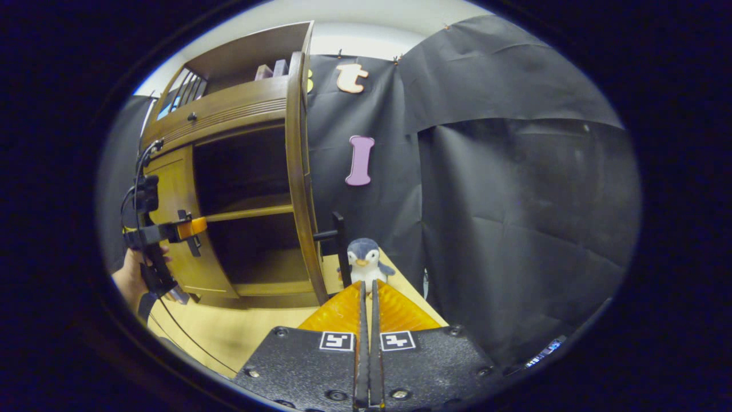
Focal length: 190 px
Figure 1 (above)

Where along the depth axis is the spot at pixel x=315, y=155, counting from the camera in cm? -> From the lens, the spot at pixel x=315, y=155 is about 91.1 centimeters away.
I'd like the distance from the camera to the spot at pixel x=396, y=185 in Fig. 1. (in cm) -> The camera is separated from the spot at pixel x=396, y=185 in Fig. 1 by 104.4 centimeters.
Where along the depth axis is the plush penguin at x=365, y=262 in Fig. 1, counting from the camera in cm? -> From the lens, the plush penguin at x=365, y=262 in Fig. 1 is about 51.5 centimeters away.
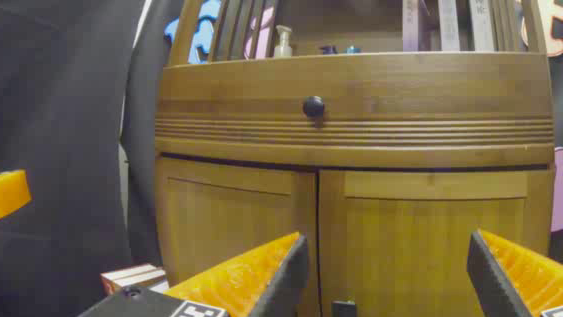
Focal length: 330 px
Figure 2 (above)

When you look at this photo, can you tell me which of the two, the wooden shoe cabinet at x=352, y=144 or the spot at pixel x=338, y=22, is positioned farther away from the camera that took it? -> Comparing the spot at pixel x=338, y=22 and the wooden shoe cabinet at x=352, y=144, the more distant object is the spot at pixel x=338, y=22.
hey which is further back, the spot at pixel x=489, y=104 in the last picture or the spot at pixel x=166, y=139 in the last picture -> Ranking the spot at pixel x=489, y=104 in the last picture and the spot at pixel x=166, y=139 in the last picture by depth, the farther comes out as the spot at pixel x=166, y=139 in the last picture.
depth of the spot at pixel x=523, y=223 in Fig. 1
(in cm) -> From where the picture was taken, the spot at pixel x=523, y=223 in Fig. 1 is about 40.2 centimeters away.
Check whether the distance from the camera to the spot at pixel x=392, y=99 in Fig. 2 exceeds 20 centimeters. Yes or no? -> Yes
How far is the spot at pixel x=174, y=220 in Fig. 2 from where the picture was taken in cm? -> The scene depth at the spot at pixel x=174, y=220 in Fig. 2 is 44.7 centimeters.
